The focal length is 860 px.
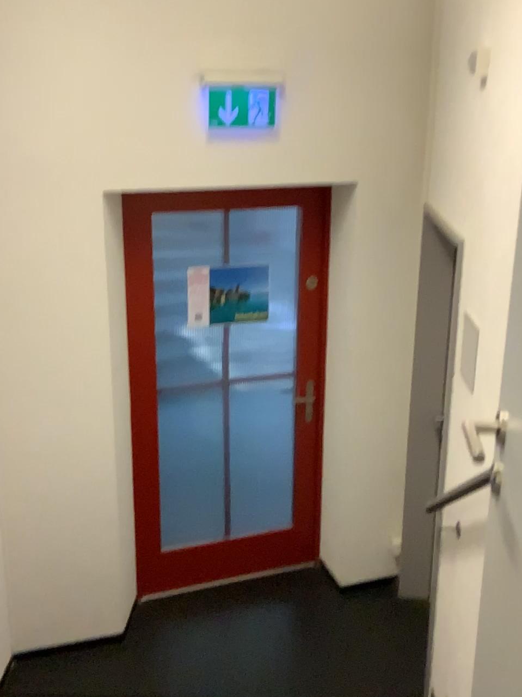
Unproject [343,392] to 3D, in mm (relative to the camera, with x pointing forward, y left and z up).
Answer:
(4329, -416, -224)

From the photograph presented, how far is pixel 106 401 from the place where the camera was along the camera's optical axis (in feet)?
12.3

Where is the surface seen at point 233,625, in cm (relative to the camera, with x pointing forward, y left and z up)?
(420, 14, -136)

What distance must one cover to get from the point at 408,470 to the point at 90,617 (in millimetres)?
1691

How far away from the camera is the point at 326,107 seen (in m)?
3.72

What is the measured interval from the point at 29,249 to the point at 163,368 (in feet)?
3.33

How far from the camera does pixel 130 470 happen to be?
4.18 meters

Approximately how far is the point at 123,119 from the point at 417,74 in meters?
1.32

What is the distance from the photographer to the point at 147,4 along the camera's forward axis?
3344 millimetres

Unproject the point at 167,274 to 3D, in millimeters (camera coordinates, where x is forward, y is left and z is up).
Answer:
(4090, 443, 352)

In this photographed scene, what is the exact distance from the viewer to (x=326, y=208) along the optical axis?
13.6 ft

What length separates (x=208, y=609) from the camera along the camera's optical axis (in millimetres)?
4338

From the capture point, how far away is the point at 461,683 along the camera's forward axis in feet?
9.51

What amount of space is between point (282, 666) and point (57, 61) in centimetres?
275

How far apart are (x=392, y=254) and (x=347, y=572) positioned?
172 centimetres

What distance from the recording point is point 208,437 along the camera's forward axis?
173 inches

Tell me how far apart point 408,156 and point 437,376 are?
46.4 inches

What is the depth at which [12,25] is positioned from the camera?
3.20m
